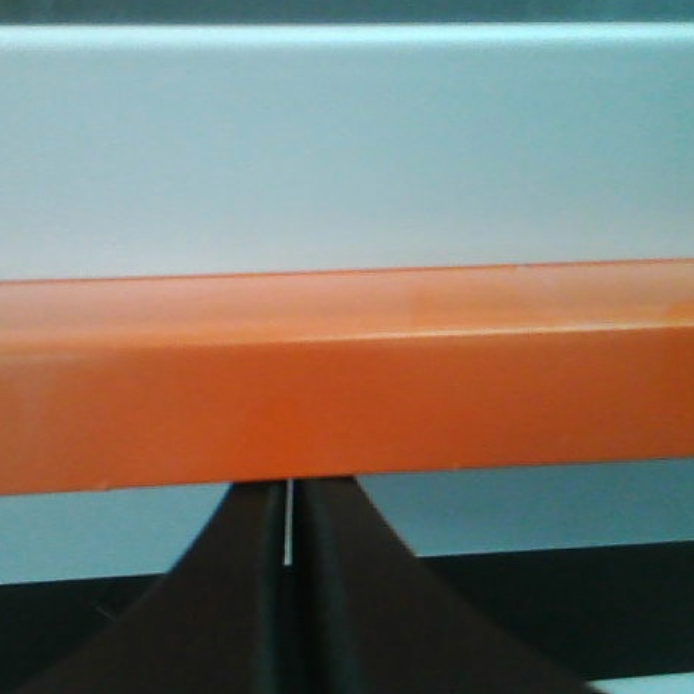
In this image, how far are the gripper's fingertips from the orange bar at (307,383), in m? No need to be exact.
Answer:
0.03 metres.
